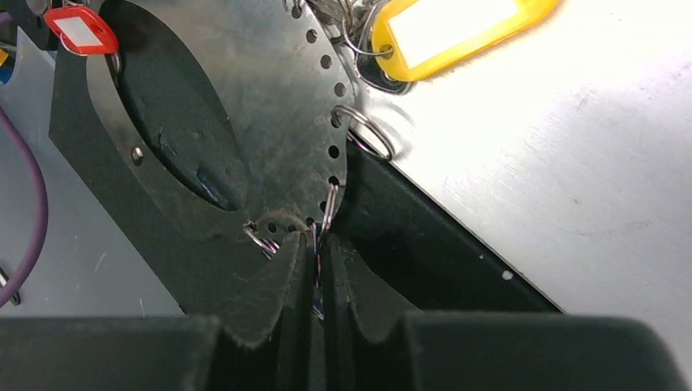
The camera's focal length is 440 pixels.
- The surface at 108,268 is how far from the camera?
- 0.251 m from the camera.
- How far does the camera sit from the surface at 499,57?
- 0.108 m, roughly.
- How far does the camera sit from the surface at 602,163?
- It's about 0.102 m away.
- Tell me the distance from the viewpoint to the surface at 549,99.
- I'd estimate 0.104 m.
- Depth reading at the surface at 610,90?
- About 0.097 m from the camera.
